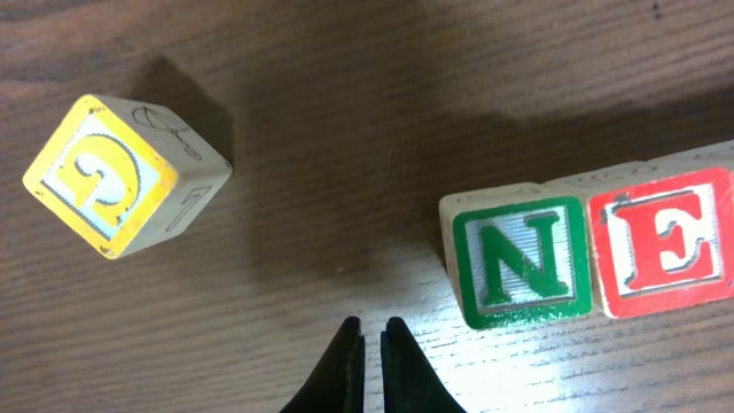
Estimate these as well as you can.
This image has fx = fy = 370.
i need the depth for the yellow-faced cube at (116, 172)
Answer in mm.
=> 88
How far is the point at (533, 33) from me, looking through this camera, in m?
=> 0.105
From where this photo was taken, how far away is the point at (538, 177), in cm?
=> 11.1
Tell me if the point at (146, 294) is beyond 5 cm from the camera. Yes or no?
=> yes
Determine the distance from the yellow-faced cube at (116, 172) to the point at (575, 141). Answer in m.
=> 0.123
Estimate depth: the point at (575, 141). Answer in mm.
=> 108
